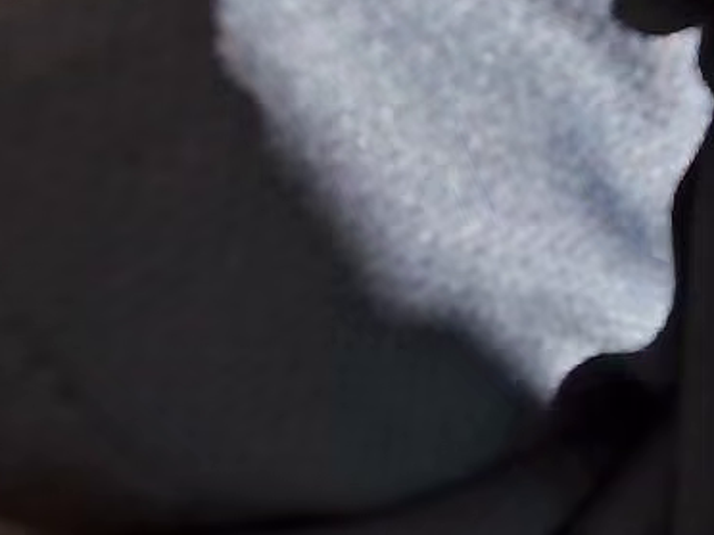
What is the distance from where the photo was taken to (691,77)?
0.057 metres

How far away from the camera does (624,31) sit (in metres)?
0.055

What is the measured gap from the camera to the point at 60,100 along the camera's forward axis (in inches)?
2.27

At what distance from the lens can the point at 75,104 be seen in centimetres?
5.8

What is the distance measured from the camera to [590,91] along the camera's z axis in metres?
0.056

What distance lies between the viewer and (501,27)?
57mm
